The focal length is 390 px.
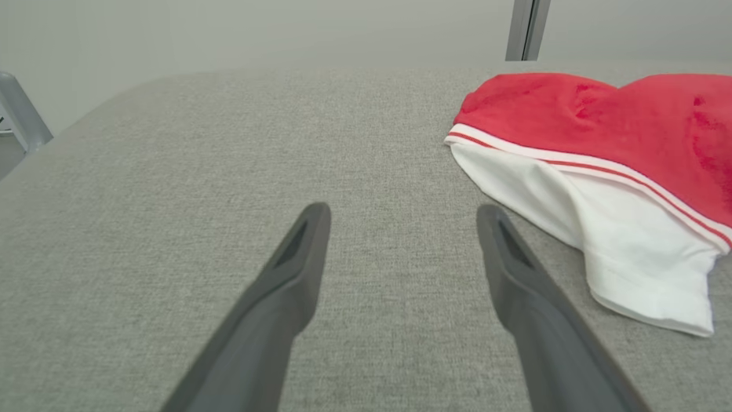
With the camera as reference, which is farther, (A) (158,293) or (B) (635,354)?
(A) (158,293)

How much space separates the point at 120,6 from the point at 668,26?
97.3 centimetres

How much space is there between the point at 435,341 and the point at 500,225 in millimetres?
82

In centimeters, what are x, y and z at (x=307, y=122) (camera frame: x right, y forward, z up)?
(-4.4, 30.3, 6.5)

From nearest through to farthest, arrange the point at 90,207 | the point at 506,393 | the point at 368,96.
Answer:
the point at 506,393
the point at 90,207
the point at 368,96

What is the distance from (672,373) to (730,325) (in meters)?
0.039

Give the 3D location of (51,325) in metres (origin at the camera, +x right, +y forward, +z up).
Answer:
(-0.143, 0.191, -0.054)

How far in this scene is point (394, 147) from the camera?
260 mm

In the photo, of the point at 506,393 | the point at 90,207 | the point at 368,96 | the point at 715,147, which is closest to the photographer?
the point at 506,393

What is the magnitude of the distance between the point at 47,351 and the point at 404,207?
0.572ft

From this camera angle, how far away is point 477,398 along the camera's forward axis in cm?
14.0

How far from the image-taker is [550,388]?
60 millimetres

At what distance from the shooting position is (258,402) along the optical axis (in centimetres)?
6.8

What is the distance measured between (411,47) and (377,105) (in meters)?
0.420

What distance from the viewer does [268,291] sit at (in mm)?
80

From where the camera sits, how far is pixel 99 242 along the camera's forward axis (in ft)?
0.749

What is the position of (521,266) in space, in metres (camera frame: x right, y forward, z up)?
(0.033, 0.079, -0.013)

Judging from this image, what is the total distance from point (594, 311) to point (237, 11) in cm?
72.6

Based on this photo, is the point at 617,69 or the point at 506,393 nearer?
the point at 506,393

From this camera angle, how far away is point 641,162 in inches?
7.40

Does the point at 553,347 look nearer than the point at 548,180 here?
Yes

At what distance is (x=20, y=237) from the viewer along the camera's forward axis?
246 millimetres

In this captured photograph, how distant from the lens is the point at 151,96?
1.310ft
